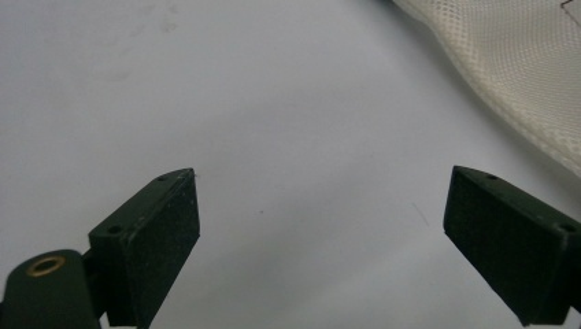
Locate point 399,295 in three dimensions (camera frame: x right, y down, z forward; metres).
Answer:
(0.050, 0.060, 0.134)

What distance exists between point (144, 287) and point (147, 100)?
15.8 centimetres

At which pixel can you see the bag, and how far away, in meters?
[521, 76], 0.200 meters

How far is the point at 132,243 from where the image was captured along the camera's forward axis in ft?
0.203

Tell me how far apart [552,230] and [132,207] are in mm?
95

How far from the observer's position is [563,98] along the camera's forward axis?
0.191 metres

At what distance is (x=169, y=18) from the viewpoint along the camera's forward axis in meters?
0.237

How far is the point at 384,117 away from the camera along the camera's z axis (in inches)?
7.29

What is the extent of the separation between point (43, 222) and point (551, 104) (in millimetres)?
306

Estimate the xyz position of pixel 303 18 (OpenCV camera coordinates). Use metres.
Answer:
(0.012, -0.116, 0.236)

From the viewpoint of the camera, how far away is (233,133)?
18.0 cm

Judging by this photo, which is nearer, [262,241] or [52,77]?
[262,241]

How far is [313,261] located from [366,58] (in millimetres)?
148

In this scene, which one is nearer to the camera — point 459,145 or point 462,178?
point 462,178

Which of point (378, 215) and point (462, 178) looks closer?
point (462, 178)

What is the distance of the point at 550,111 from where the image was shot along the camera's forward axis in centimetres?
18.5

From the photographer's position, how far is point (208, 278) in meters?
0.139

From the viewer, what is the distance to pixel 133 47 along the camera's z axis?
22.1cm
